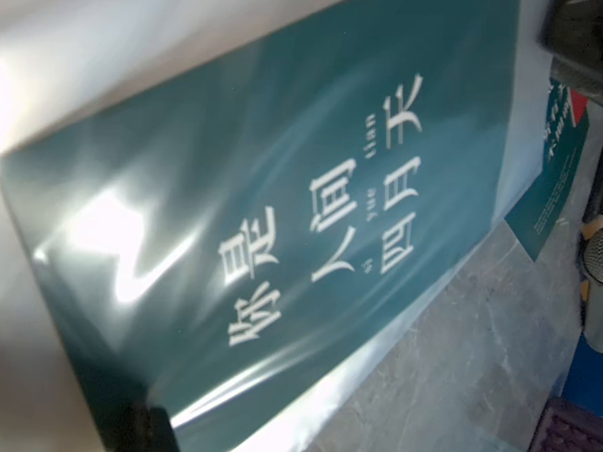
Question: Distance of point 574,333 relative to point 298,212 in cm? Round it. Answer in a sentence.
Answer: In the real scene, point 298,212 and point 574,333 are separated by 55cm, point to point.

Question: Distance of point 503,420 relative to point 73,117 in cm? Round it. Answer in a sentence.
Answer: In the real scene, point 73,117 and point 503,420 are separated by 45cm, point to point.

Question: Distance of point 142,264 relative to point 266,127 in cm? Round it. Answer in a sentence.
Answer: In the real scene, point 266,127 and point 142,264 are separated by 3cm, point to point.

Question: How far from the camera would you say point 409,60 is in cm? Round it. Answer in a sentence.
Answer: From where the picture was taken, point 409,60 is about 12cm away.

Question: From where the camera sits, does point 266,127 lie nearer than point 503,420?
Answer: yes

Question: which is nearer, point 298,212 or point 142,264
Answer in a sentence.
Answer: Comparing point 298,212 and point 142,264, the smaller distance from the camera belongs to point 142,264.

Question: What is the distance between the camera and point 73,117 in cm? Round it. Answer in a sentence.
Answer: Point 73,117 is at a depth of 6cm.

